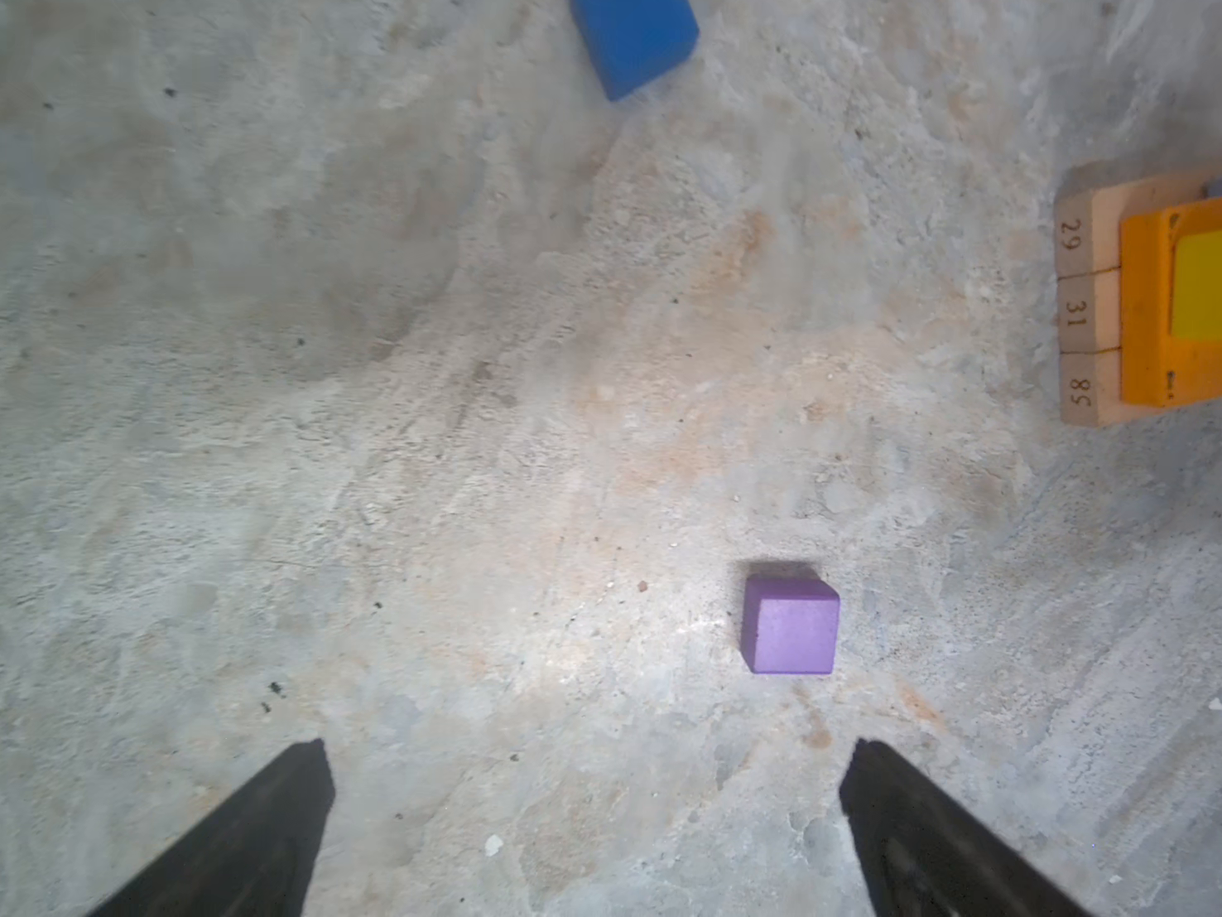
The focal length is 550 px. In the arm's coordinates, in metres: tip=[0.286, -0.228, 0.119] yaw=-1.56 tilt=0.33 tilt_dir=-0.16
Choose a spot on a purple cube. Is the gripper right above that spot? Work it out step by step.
Purple cube: at (790, 608)
Spot straight below the gripper: (566, 553)
Error right in the picture ≈ 0.081 m
Error up in the picture ≈ -0.018 m
Picture right, in the arm's axes = (cos(yaw), sin(yaw)) = (cos(-1.56), sin(-1.56)) = (0.011, -1.000)
Picture up, in the arm's axes = (-sin(yaw), cos(yaw)) = (1.000, 0.011)
Move = error right × picture right + error up × picture up = 0.081 × (0.011, -1.000) + (-0.018) × (1.000, 0.011) = (-0.017, -0.081) m
Target = tip + move = (0.286, -0.228) + (-0.017, -0.081) = (0.269, -0.309) m
Distance to move = √((-0.017)² + (-0.081)²) = 0.083 m
Lined up (within 0.02 m)? 0.083 ≥ 0.02, so no
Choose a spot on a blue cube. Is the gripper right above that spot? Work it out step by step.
Blue cube: at (629, 0)
Spot straight below the gripper: (566, 553)
Error right in the picture ≈ 0.020 m
Error up in the picture ≈ 0.165 m
Picture right, in the arm's axes = (cos(yaw), sin(yaw)) = (cos(-1.56), sin(-1.56)) = (0.011, -1.000)
Picture up, in the arm's axes = (-sin(yaw), cos(yaw)) = (1.000, 0.011)
Move = error right × picture right + error up × picture up = 0.020 × (0.011, -1.000) + 0.165 × (1.000, 0.011) = (0.165, -0.018) m
Target = tip + move = (0.286, -0.228) + (0.165, -0.018) = (0.451, -0.246) m
Distance to move = √(0.165² + (-0.018)²) = 0.166 m
Lined up (within 0.02 m)? 0.166 ≥ 0.02, so no
